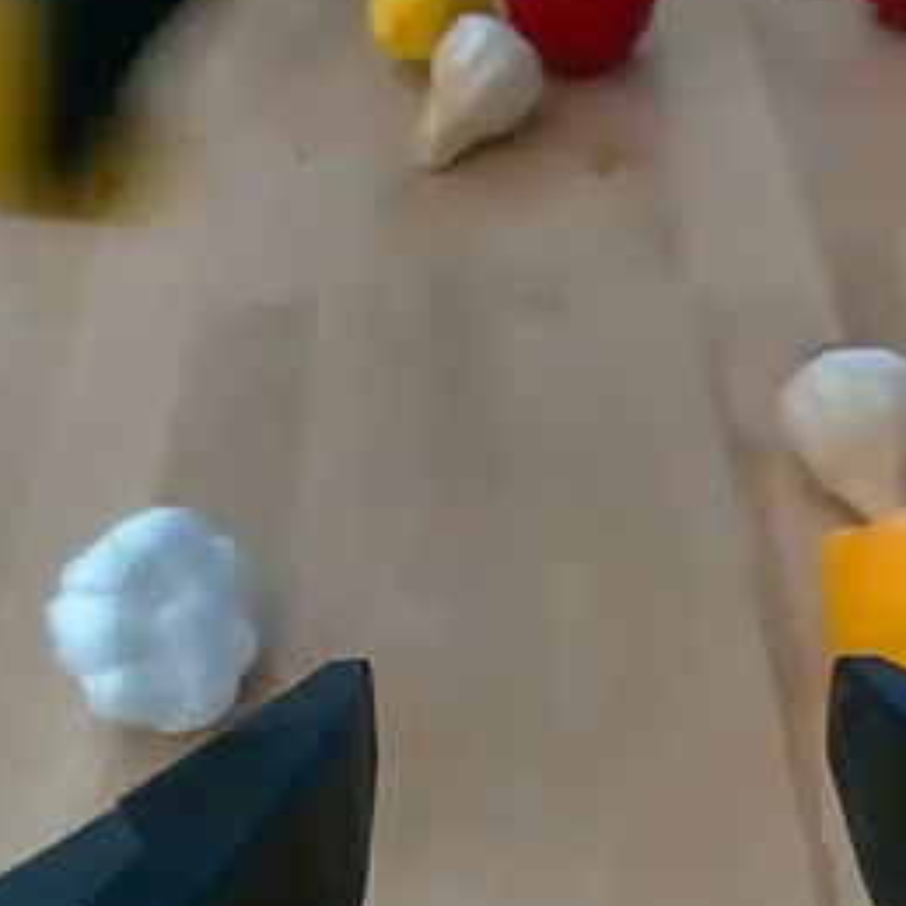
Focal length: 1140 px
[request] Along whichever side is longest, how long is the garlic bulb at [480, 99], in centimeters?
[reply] 6.0 centimeters
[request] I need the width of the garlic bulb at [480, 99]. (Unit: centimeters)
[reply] 4.0 centimeters
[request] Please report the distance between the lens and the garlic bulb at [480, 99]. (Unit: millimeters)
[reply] 456 millimeters
